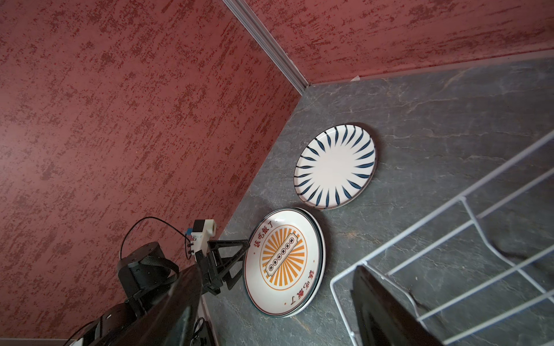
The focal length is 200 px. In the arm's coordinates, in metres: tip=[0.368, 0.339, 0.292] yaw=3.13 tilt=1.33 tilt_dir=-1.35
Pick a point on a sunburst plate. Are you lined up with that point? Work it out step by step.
Sunburst plate: at (285, 260)
Spot straight below the gripper: (424, 330)
Gap right in the picture ~ -0.197 m
Gap up in the picture ~ 0.125 m
Picture right, in the arm's axes = (cos(yaw), sin(yaw)) = (cos(3.13), sin(3.13)) = (-1.000, 0.012)
Picture up, in the arm's axes = (-sin(yaw), cos(yaw)) = (-0.012, -1.000)
Move = gap right * picture right + gap up * picture up = -0.197 * (-1.000, 0.012) + 0.125 * (-0.012, -1.000) = (0.196, -0.127) m
Target = tip + move = (0.368, 0.339) + (0.196, -0.127) = (0.564, 0.212) m
Distance to move = sqrt(0.196**2 + (-0.127)**2) = 0.234 m
Lined up (within 0.02 m)? 0.234 >= 0.02, so no
